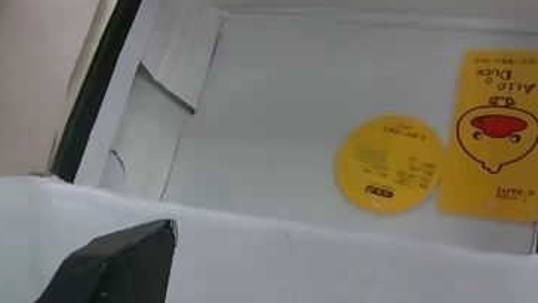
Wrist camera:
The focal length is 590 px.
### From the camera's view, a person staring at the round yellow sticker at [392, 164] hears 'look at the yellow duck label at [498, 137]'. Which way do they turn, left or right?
Right.

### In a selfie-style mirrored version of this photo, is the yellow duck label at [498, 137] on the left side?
Yes.

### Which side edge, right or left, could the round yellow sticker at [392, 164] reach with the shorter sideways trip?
Right.

